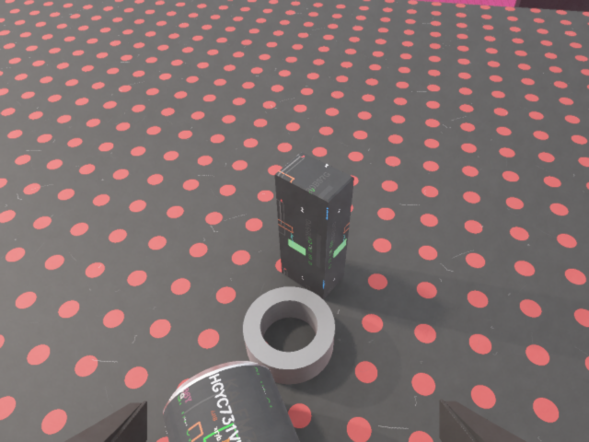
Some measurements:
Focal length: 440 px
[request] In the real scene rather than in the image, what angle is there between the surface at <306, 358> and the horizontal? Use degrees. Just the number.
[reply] 1
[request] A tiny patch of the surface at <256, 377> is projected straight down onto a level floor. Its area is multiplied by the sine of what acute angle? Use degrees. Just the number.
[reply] 47
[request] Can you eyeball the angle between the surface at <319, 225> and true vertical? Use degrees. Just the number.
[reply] 0
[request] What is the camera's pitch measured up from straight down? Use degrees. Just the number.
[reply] 43
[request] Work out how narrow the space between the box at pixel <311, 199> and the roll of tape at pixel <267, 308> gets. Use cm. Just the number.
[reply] 0.9
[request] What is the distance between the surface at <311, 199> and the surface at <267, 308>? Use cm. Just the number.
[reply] 7.2
